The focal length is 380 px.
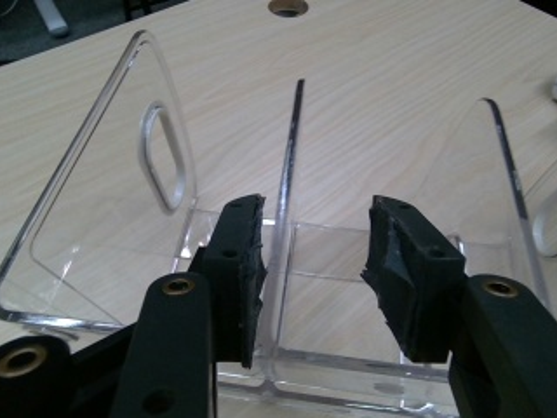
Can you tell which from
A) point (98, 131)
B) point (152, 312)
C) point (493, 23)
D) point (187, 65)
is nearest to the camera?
point (152, 312)

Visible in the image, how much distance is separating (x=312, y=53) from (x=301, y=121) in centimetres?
10.6

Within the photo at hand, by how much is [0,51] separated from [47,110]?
4.644 ft

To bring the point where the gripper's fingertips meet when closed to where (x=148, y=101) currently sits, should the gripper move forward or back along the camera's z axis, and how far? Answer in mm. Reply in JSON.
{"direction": "forward", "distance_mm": 87}

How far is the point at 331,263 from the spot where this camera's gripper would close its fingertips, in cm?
16.0

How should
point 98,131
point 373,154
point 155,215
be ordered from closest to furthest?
point 98,131 → point 155,215 → point 373,154

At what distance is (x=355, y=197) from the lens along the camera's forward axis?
0.986ft

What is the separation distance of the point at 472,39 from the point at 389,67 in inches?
4.59

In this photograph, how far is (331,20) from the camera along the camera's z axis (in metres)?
0.443

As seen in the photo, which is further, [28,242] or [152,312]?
[28,242]

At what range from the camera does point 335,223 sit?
288mm

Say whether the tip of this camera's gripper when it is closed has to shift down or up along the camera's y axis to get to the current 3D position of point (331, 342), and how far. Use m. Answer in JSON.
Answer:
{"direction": "down", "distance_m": 0.077}

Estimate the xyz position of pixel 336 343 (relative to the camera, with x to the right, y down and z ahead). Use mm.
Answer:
(37, 85, 238)

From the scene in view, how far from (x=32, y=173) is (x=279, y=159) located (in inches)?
8.08

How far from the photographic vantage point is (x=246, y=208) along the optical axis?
4.02 inches

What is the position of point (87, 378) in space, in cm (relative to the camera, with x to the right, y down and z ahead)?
(-3.2, 2.9, 6.4)

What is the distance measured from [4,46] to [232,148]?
157.7 cm

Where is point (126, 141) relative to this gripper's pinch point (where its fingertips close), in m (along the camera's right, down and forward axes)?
(-0.086, -0.040, 0.072)

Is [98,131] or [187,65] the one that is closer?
[98,131]

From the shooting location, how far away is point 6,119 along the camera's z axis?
35.0 cm

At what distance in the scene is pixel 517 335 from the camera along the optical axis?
5.8cm

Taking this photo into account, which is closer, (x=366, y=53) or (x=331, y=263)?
(x=331, y=263)

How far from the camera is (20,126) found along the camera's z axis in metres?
0.345

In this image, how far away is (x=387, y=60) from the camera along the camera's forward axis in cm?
40.1

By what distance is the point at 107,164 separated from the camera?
0.171 metres

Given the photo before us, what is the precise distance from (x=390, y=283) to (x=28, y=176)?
32.5 cm

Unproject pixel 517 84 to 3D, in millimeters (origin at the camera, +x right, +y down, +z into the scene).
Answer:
(245, -127, 379)
